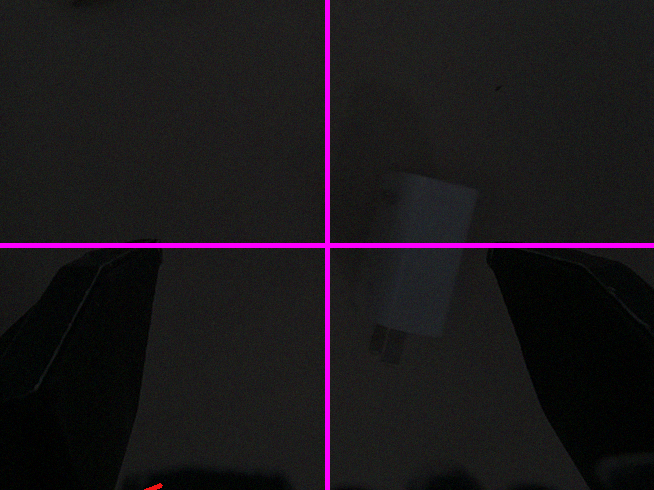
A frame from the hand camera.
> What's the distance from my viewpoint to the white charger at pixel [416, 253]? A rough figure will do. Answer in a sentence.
The white charger at pixel [416, 253] is at a depth of 17 cm.
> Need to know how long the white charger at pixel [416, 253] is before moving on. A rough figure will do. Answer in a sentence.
The longest measurement of the white charger at pixel [416, 253] is around 6 cm.
